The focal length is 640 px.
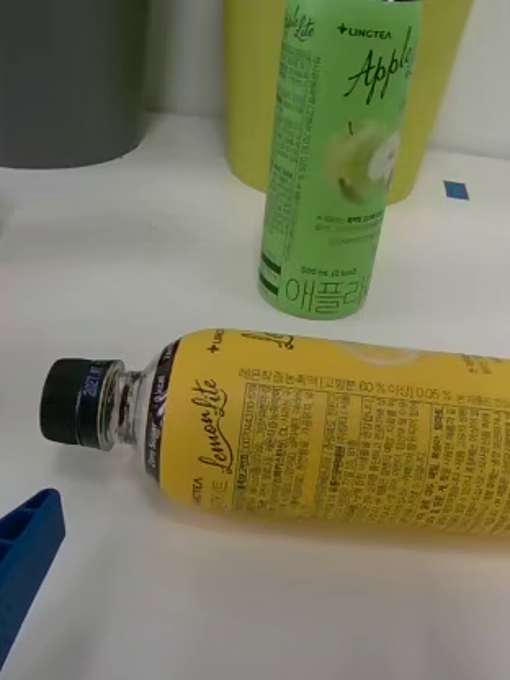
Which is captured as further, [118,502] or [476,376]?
[118,502]

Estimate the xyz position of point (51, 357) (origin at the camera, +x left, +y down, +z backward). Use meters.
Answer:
(0.095, 0.008, -0.308)

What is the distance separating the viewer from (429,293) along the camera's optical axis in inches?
15.22

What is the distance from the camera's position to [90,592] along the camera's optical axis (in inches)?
8.37

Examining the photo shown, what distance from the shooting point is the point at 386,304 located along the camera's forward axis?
37.2 centimetres

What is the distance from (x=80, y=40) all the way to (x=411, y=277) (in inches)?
11.15

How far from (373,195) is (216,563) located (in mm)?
186

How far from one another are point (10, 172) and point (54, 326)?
0.674ft

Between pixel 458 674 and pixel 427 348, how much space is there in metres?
0.17

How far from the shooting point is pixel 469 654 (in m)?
0.20

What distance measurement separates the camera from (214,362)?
212mm

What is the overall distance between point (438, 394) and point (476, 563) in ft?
0.23

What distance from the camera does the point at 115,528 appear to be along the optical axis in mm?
233

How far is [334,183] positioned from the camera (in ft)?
0.99

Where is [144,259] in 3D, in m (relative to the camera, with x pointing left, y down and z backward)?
(0.066, -0.049, -0.391)

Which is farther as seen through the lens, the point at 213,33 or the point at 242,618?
the point at 213,33

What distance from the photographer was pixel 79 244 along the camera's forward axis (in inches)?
15.75

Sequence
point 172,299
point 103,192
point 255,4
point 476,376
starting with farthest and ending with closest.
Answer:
1. point 103,192
2. point 255,4
3. point 172,299
4. point 476,376

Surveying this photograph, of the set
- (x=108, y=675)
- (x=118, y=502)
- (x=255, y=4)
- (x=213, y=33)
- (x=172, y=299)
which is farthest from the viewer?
(x=213, y=33)

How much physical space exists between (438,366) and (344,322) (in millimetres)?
137

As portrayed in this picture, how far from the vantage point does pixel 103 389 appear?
225 mm

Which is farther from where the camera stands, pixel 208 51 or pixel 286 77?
pixel 208 51

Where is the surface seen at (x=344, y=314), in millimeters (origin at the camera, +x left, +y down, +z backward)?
(-50, -14, -354)
